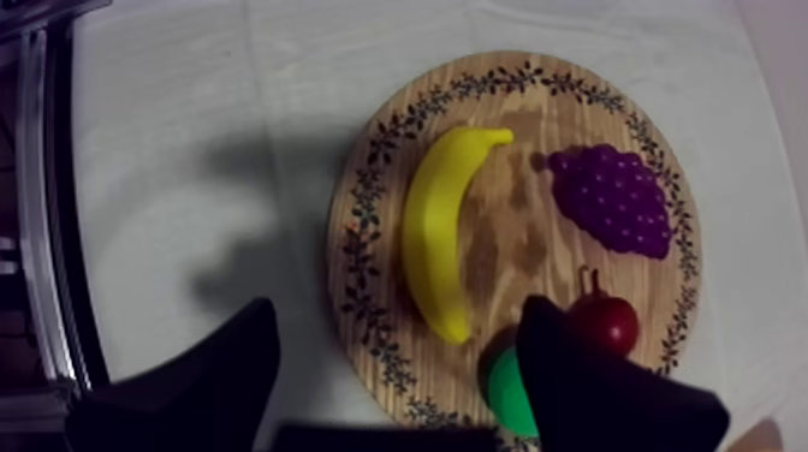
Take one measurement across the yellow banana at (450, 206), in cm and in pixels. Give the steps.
Physical span ≈ 12.4 cm
Opposite edges: (425, 319), (468, 126)
Span in pixels = √((468 - 425)² + (319 - 126)²) = 198 px
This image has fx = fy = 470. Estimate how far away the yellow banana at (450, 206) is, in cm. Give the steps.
Depth = focal length × physical span / span in pixels = 470 × 12.4 / 198 = 29.4 cm
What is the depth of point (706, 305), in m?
0.359
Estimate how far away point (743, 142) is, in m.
0.391
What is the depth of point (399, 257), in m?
0.294
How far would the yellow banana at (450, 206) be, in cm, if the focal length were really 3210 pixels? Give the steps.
Depth = focal length × physical span / span in pixels = 3210 × 12.4 / 198 = 201.0 cm
